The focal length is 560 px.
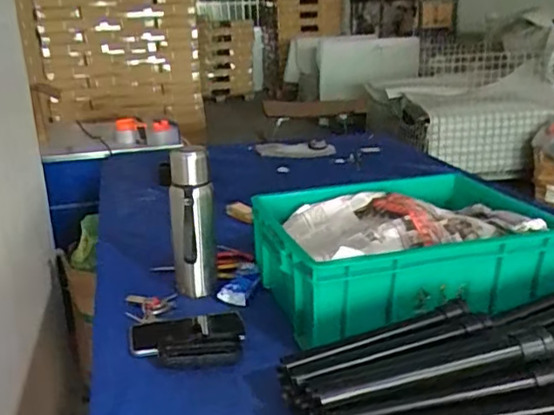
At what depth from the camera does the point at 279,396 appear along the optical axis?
66.7 centimetres

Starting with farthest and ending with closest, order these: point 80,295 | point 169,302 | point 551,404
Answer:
point 80,295
point 169,302
point 551,404

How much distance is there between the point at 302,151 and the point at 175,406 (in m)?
1.114

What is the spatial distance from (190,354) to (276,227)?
22.6cm

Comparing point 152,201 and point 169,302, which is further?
point 152,201

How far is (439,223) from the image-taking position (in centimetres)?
82.7

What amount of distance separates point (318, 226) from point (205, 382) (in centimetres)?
35.0

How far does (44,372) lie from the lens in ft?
4.843

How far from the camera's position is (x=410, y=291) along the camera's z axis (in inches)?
29.75

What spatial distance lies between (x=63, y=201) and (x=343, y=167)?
90.2 centimetres

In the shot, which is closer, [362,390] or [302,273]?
[362,390]

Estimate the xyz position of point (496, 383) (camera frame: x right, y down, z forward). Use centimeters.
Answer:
(22.0, 17.6, 57.9)

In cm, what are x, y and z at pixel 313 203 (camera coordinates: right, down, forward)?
(6.2, -0.7, 96.0)

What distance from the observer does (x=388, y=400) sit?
56.6cm

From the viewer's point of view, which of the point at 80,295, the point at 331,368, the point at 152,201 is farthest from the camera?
the point at 80,295

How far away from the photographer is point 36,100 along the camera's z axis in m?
1.844

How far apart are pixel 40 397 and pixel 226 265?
80.5cm

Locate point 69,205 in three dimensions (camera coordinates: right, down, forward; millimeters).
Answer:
(-679, -7, 1804)

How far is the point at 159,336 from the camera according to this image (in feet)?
2.553

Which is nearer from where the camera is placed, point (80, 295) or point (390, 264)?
point (390, 264)

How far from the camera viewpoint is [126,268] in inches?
41.20

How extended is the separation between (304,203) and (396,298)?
0.919 ft

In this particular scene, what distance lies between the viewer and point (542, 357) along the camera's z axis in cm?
58.5
